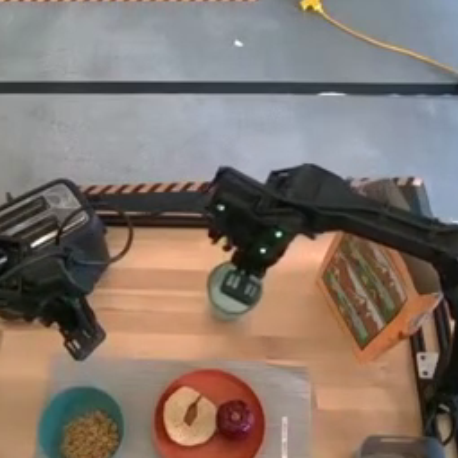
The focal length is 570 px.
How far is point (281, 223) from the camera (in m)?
0.712
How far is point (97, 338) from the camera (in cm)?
77.2
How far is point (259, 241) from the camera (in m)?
0.803
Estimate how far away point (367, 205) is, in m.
0.693
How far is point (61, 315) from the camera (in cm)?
79.7
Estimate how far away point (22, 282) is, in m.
0.677
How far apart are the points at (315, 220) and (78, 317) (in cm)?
34.5
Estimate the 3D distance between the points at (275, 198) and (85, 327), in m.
0.305
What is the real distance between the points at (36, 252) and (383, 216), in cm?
47.7
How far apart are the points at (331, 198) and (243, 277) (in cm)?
19.5
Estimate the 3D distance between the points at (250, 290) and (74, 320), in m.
0.257
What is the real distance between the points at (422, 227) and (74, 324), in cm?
46.5
